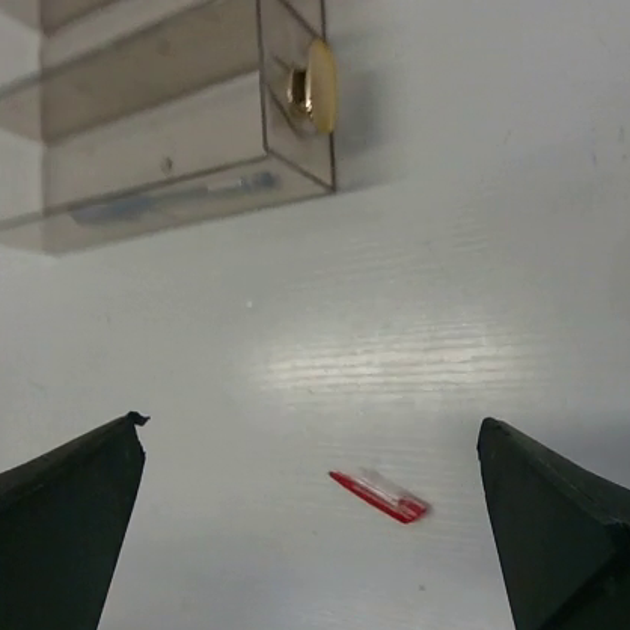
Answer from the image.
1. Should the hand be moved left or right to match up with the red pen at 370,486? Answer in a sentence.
Relative to the end effector, the red pen at 370,486 falls on the right.
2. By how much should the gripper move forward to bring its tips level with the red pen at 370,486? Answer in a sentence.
Along where the gripper points, the separation between its tips and the red pen at 370,486 is 5.7cm.
